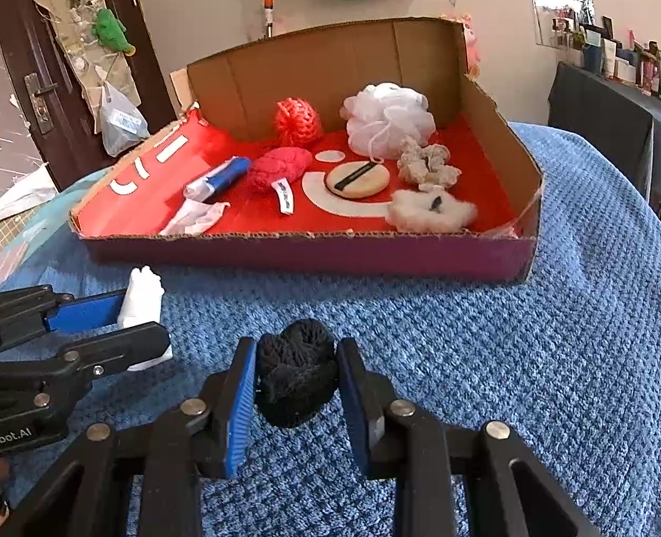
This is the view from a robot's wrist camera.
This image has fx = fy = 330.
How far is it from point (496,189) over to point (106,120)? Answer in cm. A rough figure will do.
136cm
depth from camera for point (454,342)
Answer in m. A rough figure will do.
0.15m
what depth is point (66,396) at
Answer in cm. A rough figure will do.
8cm
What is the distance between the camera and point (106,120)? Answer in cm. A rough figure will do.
95cm
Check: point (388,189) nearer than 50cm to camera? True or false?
True
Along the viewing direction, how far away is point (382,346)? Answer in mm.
159mm
